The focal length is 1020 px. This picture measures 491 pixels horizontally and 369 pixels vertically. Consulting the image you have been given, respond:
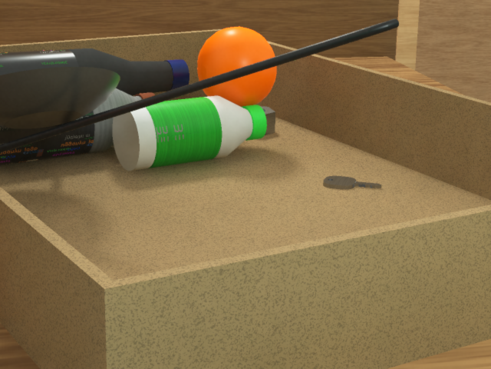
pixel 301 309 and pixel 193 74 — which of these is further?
pixel 193 74

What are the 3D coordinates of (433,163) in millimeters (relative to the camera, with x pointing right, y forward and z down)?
(153, 833, -17)

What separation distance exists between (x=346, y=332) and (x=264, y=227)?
22.2 centimetres

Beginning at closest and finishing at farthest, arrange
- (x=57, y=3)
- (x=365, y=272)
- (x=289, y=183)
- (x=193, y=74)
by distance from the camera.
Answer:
(x=365, y=272)
(x=289, y=183)
(x=193, y=74)
(x=57, y=3)

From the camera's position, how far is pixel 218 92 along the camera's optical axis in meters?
0.882

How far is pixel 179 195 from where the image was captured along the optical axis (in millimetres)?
780

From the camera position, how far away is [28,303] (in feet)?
1.696

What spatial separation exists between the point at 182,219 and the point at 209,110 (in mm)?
150

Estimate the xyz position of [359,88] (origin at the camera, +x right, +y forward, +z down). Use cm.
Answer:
(10.1, 90.5, -8.5)

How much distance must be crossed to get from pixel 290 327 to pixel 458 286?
105 mm

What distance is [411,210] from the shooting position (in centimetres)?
75.6

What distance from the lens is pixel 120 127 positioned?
0.841 meters

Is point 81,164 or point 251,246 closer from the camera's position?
point 251,246

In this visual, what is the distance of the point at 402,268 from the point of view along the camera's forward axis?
1.666 ft

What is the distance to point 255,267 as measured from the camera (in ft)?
1.510

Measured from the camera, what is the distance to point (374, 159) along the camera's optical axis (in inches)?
34.90

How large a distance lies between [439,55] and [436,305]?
3887 millimetres
